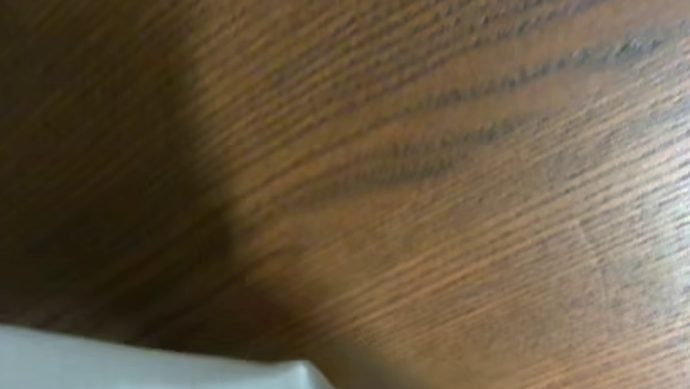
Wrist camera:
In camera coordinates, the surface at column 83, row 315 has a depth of 16.9 centimetres.
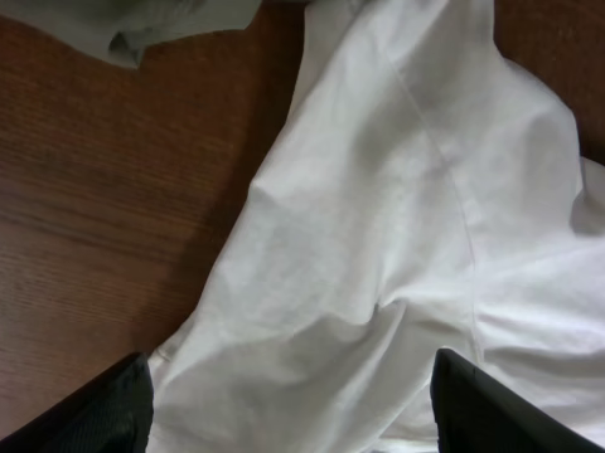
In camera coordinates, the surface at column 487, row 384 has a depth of 7.5 centimetres.
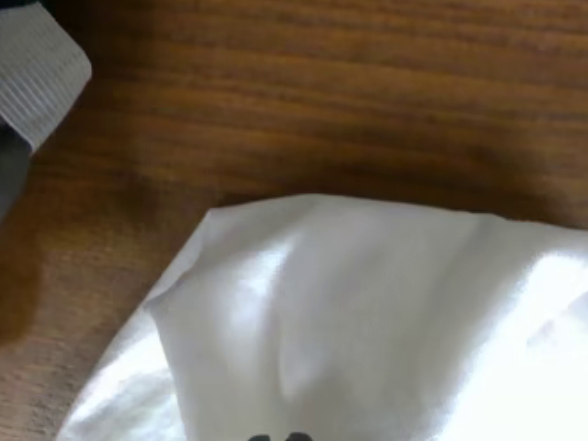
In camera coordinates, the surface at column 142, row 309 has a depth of 14.9 centimetres.
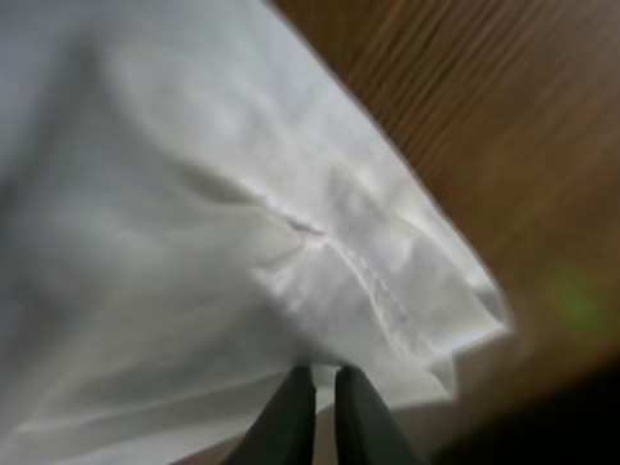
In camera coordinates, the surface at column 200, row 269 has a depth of 8.2 centimetres.
